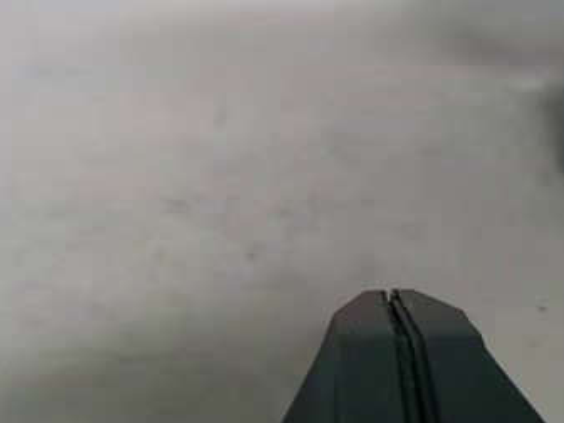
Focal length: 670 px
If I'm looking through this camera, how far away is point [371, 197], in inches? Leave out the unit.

5.9

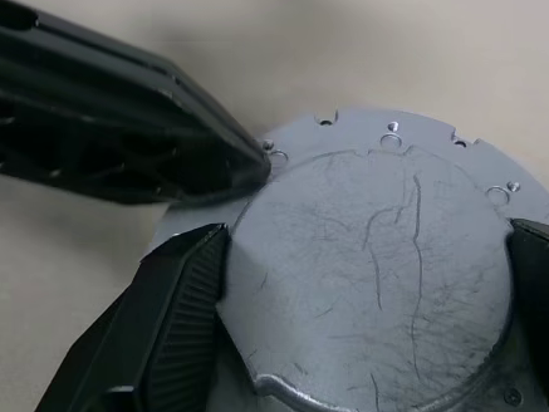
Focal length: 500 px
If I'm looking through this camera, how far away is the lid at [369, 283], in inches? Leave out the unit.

3.5

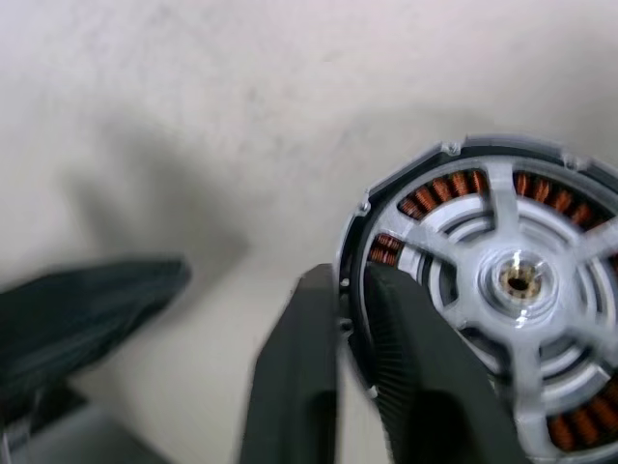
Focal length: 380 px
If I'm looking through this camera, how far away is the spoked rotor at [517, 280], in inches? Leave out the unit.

3.5

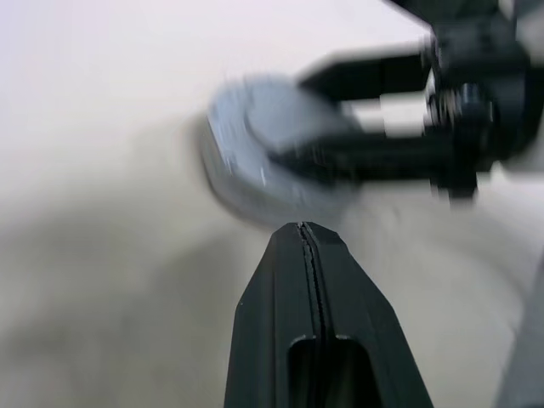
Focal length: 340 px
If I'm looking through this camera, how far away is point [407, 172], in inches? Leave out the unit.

5.3

